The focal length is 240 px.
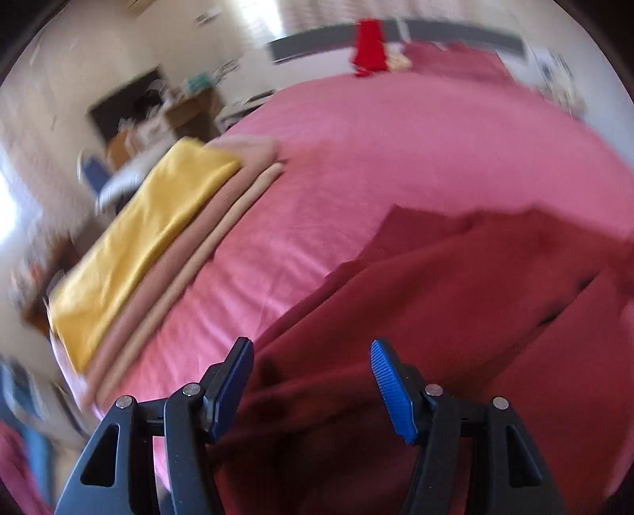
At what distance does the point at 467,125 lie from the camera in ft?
1.113

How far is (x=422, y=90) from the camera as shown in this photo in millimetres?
551

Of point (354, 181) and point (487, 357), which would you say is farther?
point (354, 181)

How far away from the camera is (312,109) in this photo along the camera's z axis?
61.3cm

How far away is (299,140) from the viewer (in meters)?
0.454

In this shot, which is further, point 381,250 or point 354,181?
point 354,181

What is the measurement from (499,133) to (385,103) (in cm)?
32.1

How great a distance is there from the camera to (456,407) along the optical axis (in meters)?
0.061

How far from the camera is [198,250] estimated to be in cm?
28.4

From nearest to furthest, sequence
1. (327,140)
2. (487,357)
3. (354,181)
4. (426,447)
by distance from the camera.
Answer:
(426,447)
(487,357)
(354,181)
(327,140)

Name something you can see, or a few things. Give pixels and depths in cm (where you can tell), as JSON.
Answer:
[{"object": "grey headboard", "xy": [455, 35]}, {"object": "pink bed", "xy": [377, 150], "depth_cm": 34.0}, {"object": "bright red cloth", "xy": [368, 43]}, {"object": "dark red garment", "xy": [455, 309], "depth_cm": 14.3}]

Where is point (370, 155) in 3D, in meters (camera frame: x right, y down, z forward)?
(0.087, -0.182, 0.334)

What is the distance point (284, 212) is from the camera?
300 mm

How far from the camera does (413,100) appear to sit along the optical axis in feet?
1.604

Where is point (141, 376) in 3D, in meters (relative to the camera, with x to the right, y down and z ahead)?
(-0.200, 0.117, 0.214)

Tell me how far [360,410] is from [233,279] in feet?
0.614

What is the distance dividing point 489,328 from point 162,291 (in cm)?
32.8

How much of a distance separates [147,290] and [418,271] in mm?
288
